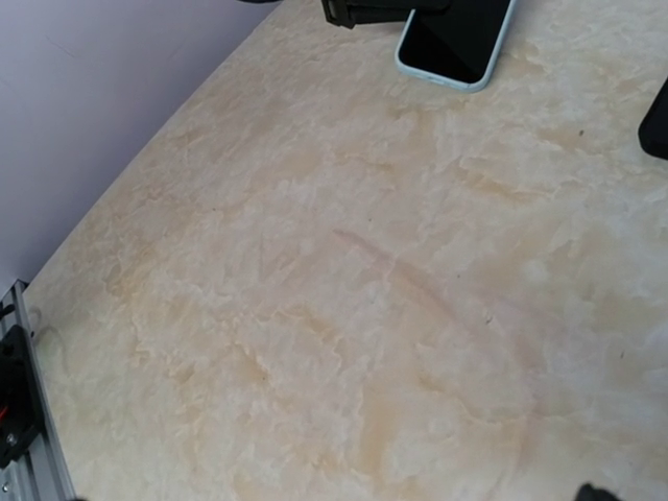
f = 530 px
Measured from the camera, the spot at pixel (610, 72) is 33 centimetres away.
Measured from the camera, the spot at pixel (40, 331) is 57 centimetres away.
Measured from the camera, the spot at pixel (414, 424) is 27 centimetres away.
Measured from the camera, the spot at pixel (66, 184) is 69 centimetres away.
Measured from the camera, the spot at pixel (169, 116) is 74 centimetres away.
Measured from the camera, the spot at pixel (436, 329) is 30 centimetres away.
